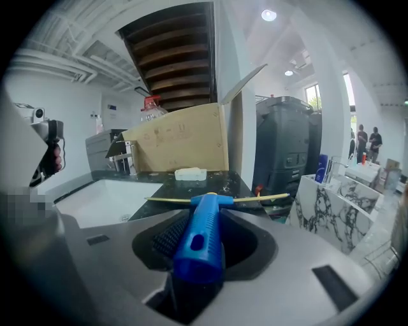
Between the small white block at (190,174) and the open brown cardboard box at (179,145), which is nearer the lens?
the small white block

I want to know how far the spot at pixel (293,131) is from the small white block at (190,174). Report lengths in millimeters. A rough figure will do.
about 854 mm

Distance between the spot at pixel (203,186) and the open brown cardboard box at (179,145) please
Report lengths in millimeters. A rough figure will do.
about 212 mm

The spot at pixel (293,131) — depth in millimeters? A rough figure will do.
about 599 mm

